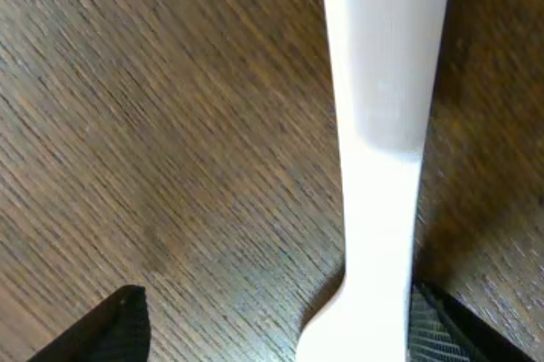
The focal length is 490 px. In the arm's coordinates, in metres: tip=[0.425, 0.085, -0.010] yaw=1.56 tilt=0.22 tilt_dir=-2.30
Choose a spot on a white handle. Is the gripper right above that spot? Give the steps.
White handle: at (385, 43)
Spot straight below the gripper: (281, 296)
Error right in the picture ≈ 0.016 m
Error up in the picture ≈ 0.052 m
Picture right, in the arm's axes = (cos(yaw), sin(yaw)) = (cos(1.56), sin(1.56)) = (0.011, 1.000)
Picture up, in the arm's axes = (-sin(yaw), cos(yaw)) = (-1.000, 0.011)
Move = error right * picture right + error up * picture up = 0.016 * (0.011, 1.000) + 0.052 * (-1.000, 0.011) = (-0.052, 0.017) m
Goal = tip + move = (0.425, 0.085) + (-0.052, 0.017) = (0.373, 0.102) m
Length of the move = sqrt((-0.052)^2 + 0.017^2) = 0.055 m
Lined up (within 0.02 m)? 0.055 >= 0.02, so no
